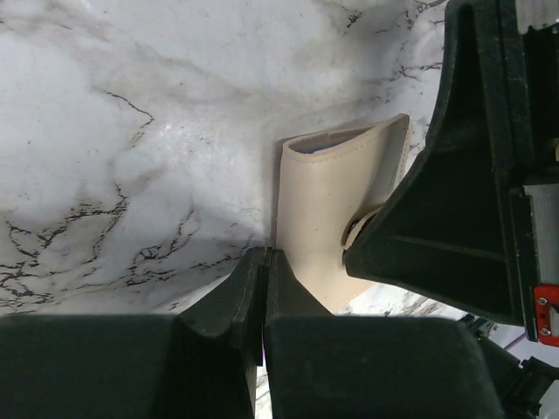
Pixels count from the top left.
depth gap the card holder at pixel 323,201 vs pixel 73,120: 5.1 centimeters
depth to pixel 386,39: 14.2 centimeters
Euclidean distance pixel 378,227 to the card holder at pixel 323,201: 2.8 centimeters
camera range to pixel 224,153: 12.0 centimeters
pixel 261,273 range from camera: 11.4 centimeters
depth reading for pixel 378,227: 14.7 centimeters
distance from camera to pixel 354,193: 15.4 centimeters
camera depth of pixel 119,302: 12.2 centimeters
